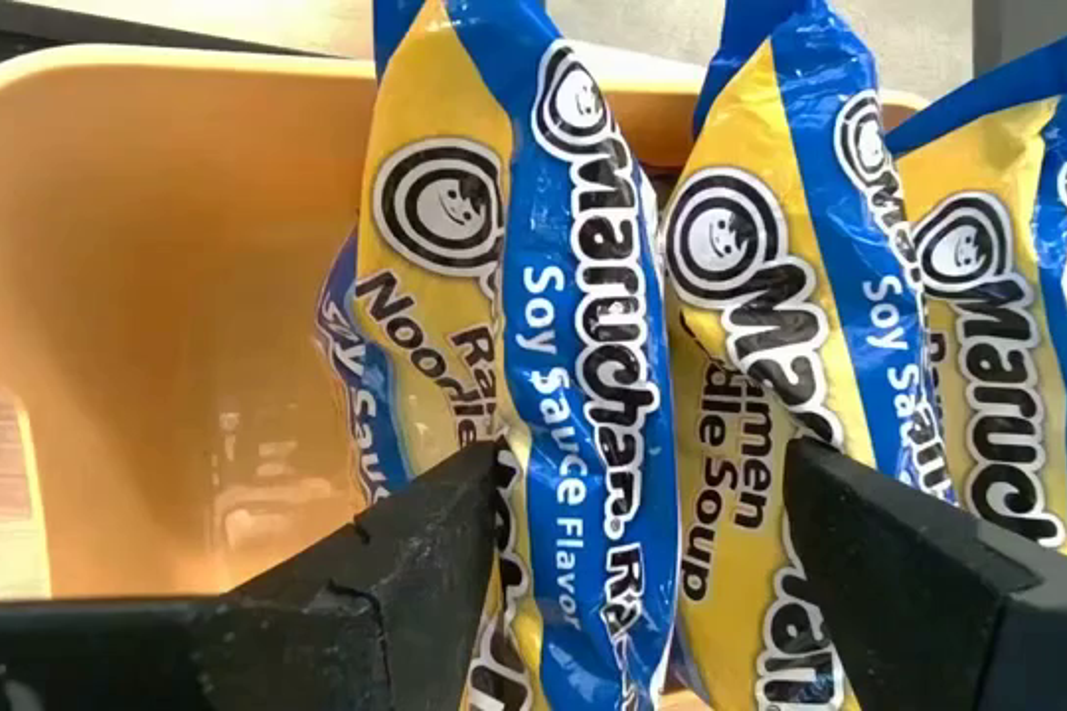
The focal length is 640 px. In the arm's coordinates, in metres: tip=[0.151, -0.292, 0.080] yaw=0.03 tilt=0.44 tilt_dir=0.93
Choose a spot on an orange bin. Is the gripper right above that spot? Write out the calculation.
Orange bin: pixel (168, 297)
Spot straight below the gripper: (656, 465)
Offset right in the image ≈ -0.100 m
Offset up in the image ≈ 0.032 m
Image right, in the arm's axes = (cos(yaw), sin(yaw)) = (cos(0.03), sin(0.03)) = (1.000, 0.030)
Image up, in the arm's axes = (-sin(yaw), cos(yaw)) = (-0.030, 1.000)
Move = offset right × image right + offset up × image up = -0.100 × (1.000, 0.030) + 0.032 × (-0.030, 1.000) = (-0.101, 0.029) m
New position = tip + move = (0.151, -0.292) + (-0.101, 0.029) = (0.050, -0.263) m
Length of the move = √((-0.101)² + 0.029²) = 0.105 m
Lined up (within 0.02 m)? 0.105 ≥ 0.02, so no
